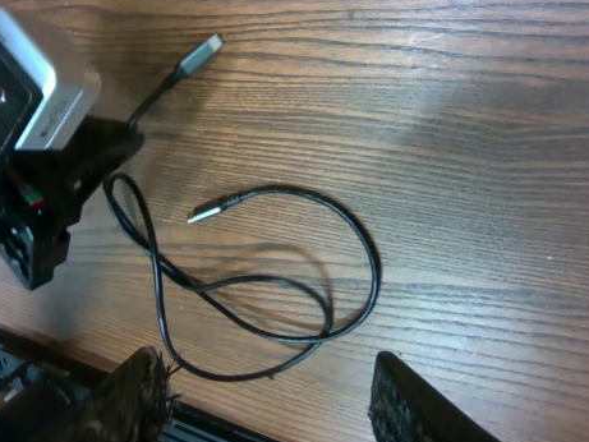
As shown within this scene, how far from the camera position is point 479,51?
0.199 metres

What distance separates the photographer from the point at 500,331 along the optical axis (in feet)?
0.824

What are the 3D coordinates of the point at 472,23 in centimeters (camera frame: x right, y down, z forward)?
(8.3, -9.2, 19.5)

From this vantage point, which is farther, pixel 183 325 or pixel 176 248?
pixel 183 325

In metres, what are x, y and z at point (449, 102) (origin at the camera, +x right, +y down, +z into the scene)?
(0.078, -0.060, 0.213)

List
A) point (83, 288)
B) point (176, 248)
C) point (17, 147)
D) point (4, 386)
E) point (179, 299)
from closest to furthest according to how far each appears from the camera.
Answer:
point (17, 147), point (176, 248), point (179, 299), point (83, 288), point (4, 386)

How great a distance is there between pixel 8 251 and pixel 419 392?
0.221 meters

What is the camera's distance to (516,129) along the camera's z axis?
20.6cm

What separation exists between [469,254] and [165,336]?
0.272 metres

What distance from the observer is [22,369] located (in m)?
0.457

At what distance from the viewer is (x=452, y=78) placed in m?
0.208

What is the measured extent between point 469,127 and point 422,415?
0.590 ft

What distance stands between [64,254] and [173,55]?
0.464 feet

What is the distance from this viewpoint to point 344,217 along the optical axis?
261mm

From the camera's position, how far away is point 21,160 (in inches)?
7.35

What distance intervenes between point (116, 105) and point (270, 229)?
146 millimetres

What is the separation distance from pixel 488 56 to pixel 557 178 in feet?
0.224

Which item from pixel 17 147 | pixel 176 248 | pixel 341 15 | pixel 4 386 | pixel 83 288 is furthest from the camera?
pixel 4 386

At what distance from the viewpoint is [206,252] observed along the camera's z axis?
0.321 m

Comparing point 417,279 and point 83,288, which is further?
point 83,288

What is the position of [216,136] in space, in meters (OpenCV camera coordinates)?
(-0.052, -0.057, 0.275)

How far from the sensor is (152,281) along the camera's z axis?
36.0cm
